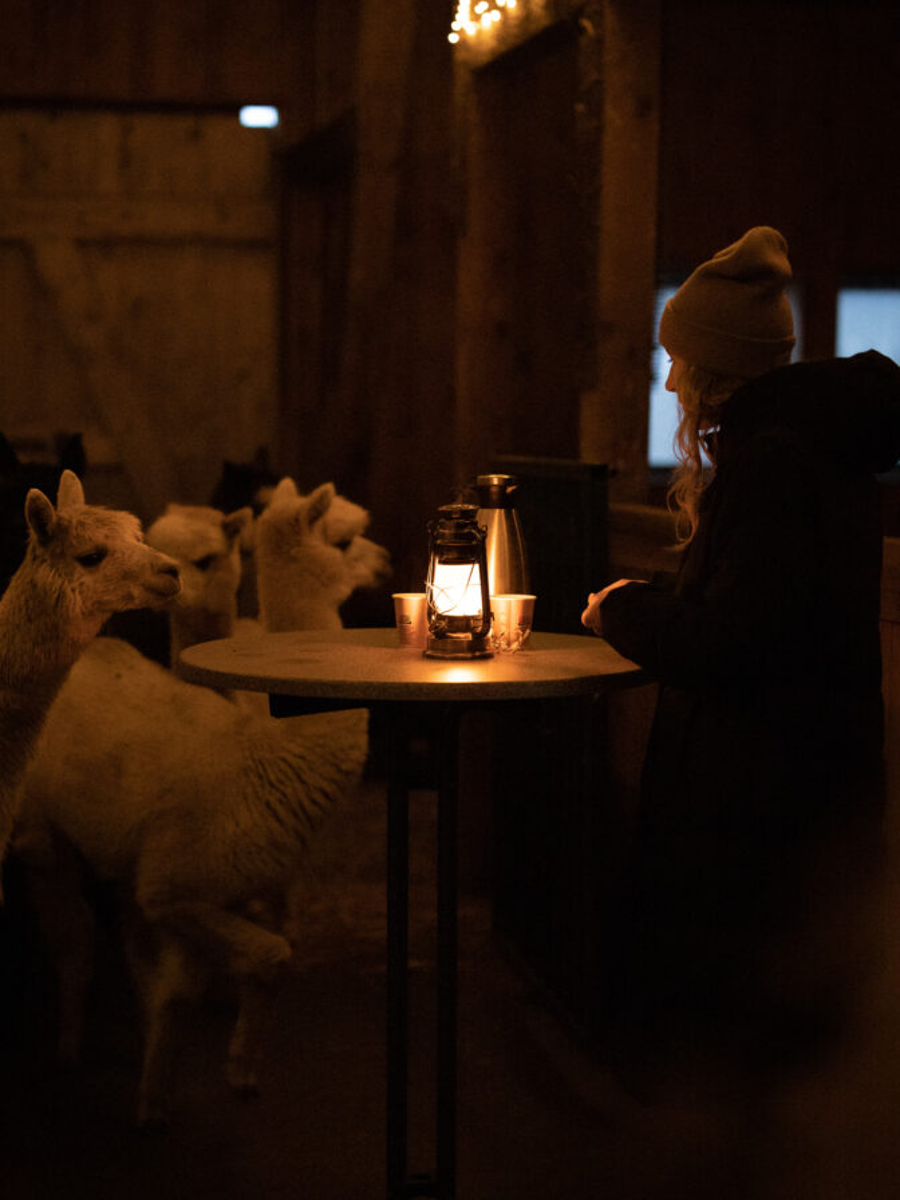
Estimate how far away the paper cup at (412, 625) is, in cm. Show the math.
Opposite edges: (410, 592), (411, 648)
Physical span across the line of sight ≈ 11.9 cm
Span in pixels = √((411 − 410)² + (648 − 592)²) = 56 px
Focal length ≈ 1590 px
Distance = focal length × physical span ÷ span in pixels = 1590 × 11.9 ÷ 56 = 337.9 cm
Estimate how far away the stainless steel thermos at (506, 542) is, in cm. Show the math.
Opposite edges: (492, 474), (510, 594)
Physical span across the line of sight ≈ 27.0 cm
Span in pixels = √((510 − 492)² + (594 − 474)²) = 121 px
Distance = focal length × physical span ÷ span in pixels = 1590 × 27.0 ÷ 121 = 354.8 cm
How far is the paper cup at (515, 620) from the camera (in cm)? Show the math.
Opposite edges: (512, 593), (512, 652)
Physical span across the line of sight ≈ 12.3 cm
Span in pixels = 652 − 593 = 59 px
Distance = focal length × physical span ÷ span in pixels = 1590 × 12.3 ÷ 59 = 331.5 cm
